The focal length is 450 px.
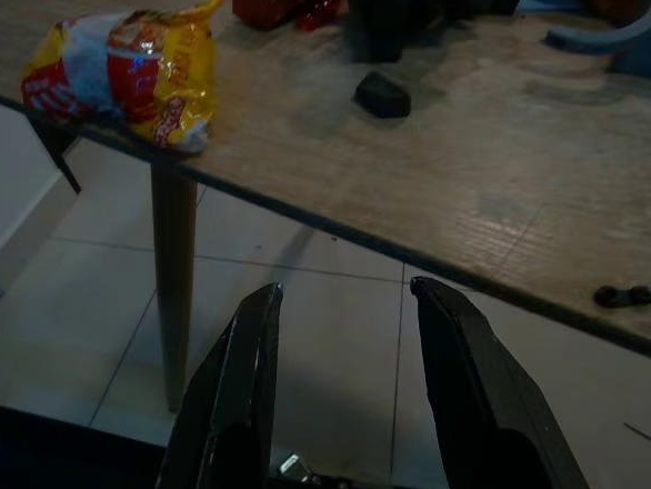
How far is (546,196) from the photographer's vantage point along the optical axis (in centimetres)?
20.1

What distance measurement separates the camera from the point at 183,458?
2.53 inches

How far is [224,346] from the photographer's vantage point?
0.271ft

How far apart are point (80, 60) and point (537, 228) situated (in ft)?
0.720

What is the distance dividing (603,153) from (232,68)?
0.683ft

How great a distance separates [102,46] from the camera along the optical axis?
0.206 metres

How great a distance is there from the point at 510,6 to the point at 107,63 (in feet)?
0.873

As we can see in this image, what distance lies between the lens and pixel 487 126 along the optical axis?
0.769 feet

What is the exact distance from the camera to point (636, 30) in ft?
0.777

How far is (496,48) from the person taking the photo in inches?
11.33

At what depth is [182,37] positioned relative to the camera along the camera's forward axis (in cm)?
21.2

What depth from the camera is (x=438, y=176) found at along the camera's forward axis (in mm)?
210

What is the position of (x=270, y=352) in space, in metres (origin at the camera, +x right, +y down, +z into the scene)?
(-0.011, 0.021, 0.088)

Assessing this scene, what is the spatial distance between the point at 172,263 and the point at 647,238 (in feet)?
1.510

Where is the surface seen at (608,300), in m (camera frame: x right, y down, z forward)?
(0.100, 0.020, 0.164)

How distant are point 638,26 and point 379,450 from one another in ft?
2.495

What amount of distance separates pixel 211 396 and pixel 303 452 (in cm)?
82.5

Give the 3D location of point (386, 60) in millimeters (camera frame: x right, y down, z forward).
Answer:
(37, -112, 275)

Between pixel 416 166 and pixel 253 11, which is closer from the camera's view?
pixel 416 166

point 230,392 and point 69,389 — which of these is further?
point 69,389

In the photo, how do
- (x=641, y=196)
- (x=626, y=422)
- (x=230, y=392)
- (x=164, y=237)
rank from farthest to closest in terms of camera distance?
(x=626, y=422) → (x=164, y=237) → (x=641, y=196) → (x=230, y=392)

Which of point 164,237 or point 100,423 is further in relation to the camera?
point 100,423

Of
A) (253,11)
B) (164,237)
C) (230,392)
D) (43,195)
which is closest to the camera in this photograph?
(230,392)
